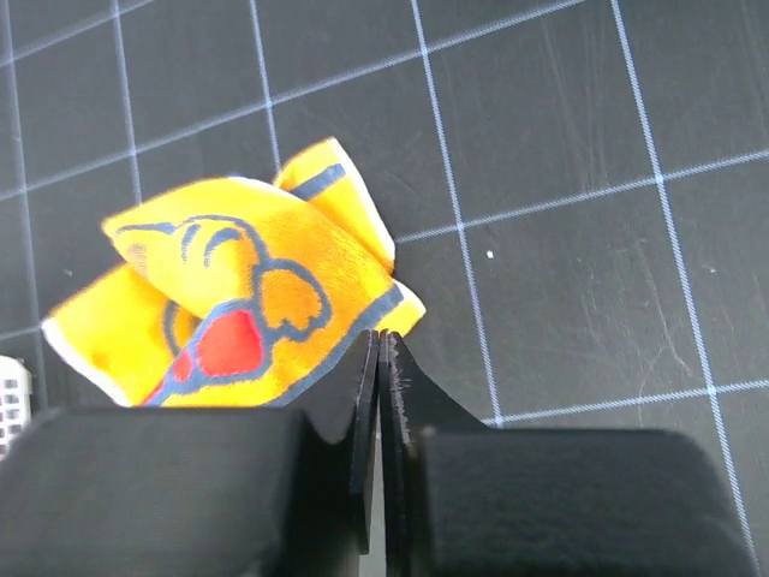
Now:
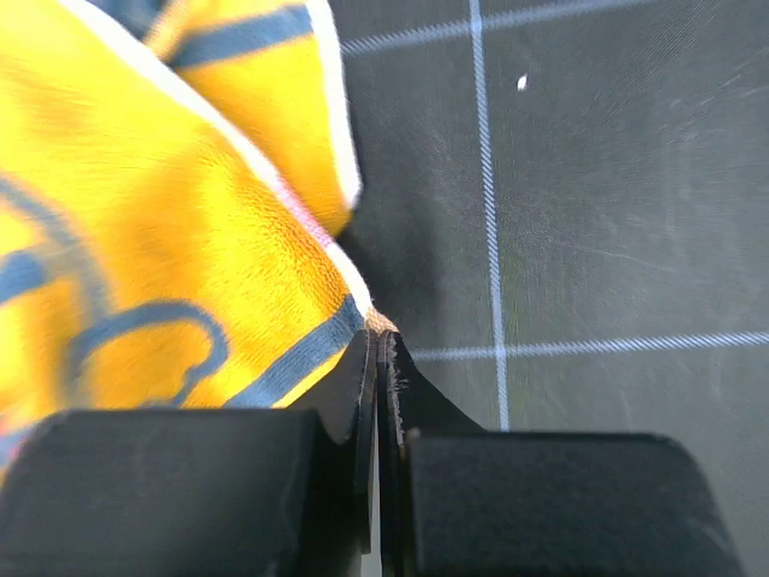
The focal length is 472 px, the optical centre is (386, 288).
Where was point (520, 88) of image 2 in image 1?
[489, 257]
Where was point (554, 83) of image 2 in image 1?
[508, 253]
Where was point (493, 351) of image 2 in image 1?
[493, 420]
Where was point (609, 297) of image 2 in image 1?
[563, 378]
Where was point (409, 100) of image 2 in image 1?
[425, 268]
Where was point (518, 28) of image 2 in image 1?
[484, 225]
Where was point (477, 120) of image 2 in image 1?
[467, 277]
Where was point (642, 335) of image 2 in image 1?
[588, 402]
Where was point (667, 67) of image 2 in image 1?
[571, 240]
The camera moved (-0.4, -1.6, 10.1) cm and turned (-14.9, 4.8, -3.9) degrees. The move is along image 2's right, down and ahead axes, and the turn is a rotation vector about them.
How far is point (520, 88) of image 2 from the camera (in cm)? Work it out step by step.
Same point in image 1: (489, 257)
Lens distortion: small
Corrected for the turn = (489, 257) rotated by (14.9, -4.8, 3.9) degrees = (458, 136)
Shift in x = 458 - 520 = -62 px
Pixels from centre = 458 - 386 = 72 px
Depth = (focal length * move right - pixels from centre * move ahead) / shift = (472 * (-0.4) - 72 * 10.1) / (-62) = (-188.8 - 727.2) / (-62) = -916 / (-62) = 14.8 cm
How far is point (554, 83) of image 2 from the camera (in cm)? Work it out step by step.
Same point in image 1: (508, 253)
Lens distortion: small
Corrected for the turn = (508, 253) rotated by (14.9, -4.8, 3.9) degrees = (478, 134)
Shift in x = 478 - 554 = -76 px
Pixels from centre = 478 - 386 = 92 px
Depth = (focal length * move right - pixels from centre * move ahead) / shift = (472 * (-0.4) - 92 * 10.1) / (-76) = (-188.8 - 929.2) / (-76) = -1118 / (-76) = 14.7 cm
